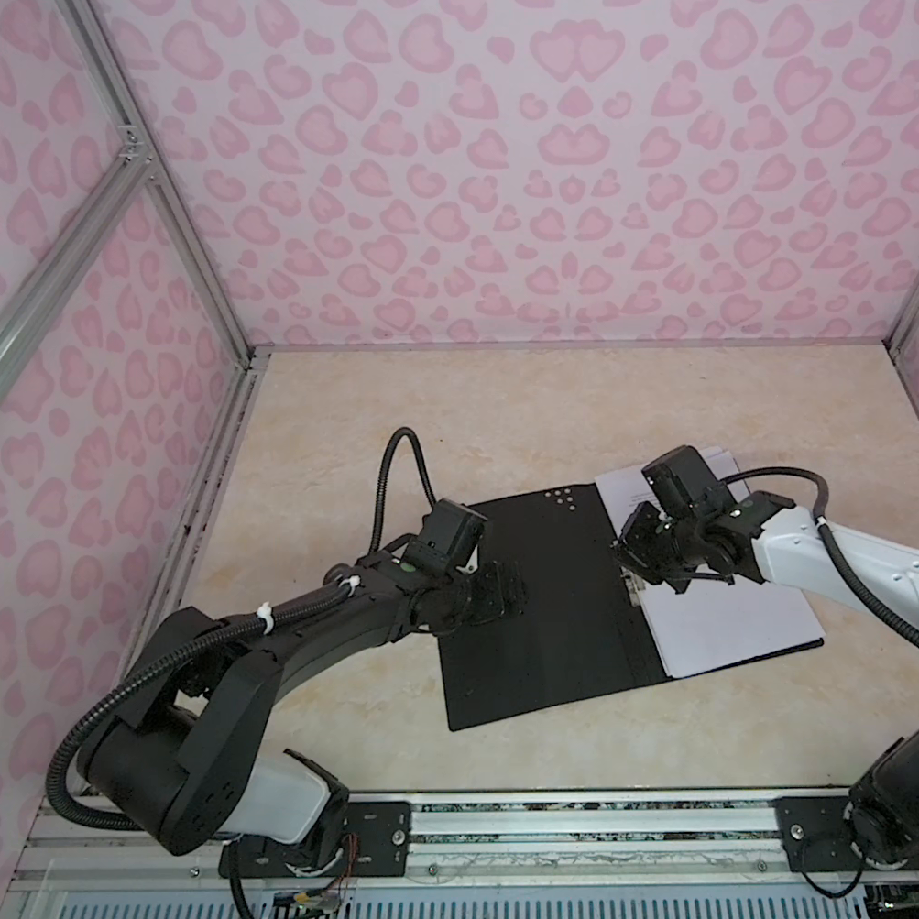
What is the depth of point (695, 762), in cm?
80.7
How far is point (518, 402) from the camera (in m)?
1.16
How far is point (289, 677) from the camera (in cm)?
50.0
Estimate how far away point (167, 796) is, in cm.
42.5
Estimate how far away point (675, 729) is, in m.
0.83
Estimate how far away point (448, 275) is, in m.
1.16
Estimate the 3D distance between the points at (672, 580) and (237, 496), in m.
0.67
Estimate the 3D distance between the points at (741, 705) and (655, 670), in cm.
11.0
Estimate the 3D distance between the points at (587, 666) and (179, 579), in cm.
59.1
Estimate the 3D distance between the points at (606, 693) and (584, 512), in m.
0.26
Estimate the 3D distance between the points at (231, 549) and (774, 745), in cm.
77.2
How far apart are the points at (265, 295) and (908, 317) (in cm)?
112.2
